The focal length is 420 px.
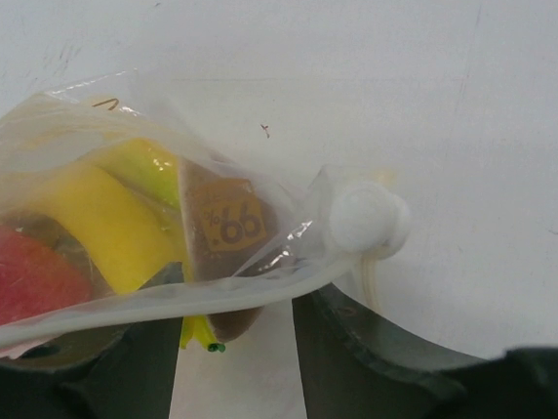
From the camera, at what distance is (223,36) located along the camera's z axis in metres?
0.31

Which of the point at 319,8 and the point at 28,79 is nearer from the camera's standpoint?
the point at 319,8

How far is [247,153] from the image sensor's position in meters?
0.25

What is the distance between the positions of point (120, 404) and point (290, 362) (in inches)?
5.31

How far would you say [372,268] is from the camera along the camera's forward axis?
0.656 ft

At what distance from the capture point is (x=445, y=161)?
8.47 inches

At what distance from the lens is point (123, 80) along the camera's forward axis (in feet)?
1.05

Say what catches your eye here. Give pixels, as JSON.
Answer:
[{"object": "yellow banana", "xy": [105, 221]}]

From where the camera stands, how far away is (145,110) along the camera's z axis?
0.30 m

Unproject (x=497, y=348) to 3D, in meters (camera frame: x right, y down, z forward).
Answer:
(0.084, 0.055, 0.174)

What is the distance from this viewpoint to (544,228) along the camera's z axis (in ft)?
0.62

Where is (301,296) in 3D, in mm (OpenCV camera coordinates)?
(6, 26, 126)

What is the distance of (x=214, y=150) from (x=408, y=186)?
4.56 inches

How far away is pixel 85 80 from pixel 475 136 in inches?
11.42

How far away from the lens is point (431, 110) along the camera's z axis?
229 mm

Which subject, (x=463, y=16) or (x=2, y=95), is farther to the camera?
(x=2, y=95)

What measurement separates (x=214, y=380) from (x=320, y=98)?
16.6 cm

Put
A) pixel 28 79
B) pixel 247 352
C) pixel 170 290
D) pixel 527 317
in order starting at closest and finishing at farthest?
1. pixel 170 290
2. pixel 527 317
3. pixel 247 352
4. pixel 28 79
